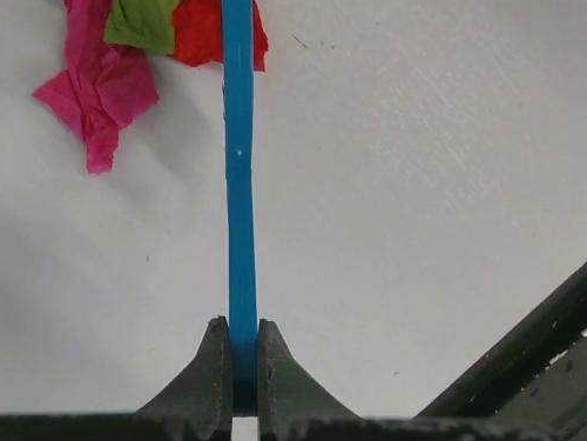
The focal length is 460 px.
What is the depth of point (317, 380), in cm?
31.5
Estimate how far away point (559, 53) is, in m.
0.272
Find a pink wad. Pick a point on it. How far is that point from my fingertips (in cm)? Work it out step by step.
Where the fingertips would meet: at (247, 324), depth ~ 14.9 cm
Pink wad: at (103, 89), depth ~ 24.1 cm
Forward = object depth - fingertip depth = 24.1 - 14.9 = 9.2 cm
Right of the fingertips ~ -7.7 cm
Down from the fingertips ~ -11.3 cm
Total distance = sqrt(forward**2 + right**2 + down**2) = sqrt(9.2**2 + (-7.7)**2 + (-11.3)**2) = 16.5 cm
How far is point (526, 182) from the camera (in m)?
0.292
